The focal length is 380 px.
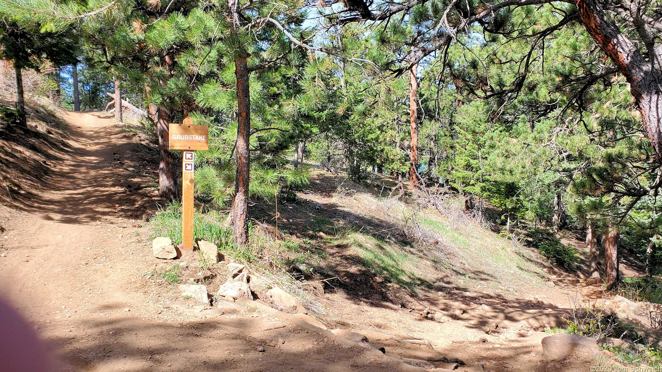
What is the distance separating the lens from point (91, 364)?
2777 mm

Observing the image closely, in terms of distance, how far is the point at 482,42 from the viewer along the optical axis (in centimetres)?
697

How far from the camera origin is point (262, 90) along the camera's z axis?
7172mm

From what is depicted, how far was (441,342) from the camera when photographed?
17.8 feet

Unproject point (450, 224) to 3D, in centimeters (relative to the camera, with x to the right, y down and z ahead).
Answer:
(412, 134, 1321)

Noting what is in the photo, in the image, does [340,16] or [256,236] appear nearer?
[340,16]

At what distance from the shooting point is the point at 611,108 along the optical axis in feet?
23.5

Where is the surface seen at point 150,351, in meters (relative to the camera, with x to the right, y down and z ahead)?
(-1.45, 1.33, 3.07)

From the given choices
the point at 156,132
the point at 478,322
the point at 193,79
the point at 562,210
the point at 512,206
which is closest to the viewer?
the point at 193,79

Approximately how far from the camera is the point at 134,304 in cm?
402

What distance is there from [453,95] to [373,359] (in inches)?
641

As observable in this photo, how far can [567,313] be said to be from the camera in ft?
23.4

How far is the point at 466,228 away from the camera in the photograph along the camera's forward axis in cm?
1504

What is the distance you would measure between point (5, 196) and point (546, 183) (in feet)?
54.2

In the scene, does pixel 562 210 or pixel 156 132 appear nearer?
pixel 156 132

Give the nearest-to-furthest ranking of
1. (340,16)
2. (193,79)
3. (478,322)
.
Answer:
(340,16) → (193,79) → (478,322)

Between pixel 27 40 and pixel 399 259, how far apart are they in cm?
1026

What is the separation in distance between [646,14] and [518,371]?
4.28m

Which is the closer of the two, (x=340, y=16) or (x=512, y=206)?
(x=340, y=16)

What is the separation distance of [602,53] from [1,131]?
1314 cm

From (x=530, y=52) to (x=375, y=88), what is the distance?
6.72 ft

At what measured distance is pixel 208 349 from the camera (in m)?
3.24

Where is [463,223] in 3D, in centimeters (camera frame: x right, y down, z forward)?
(492, 141, 1427)
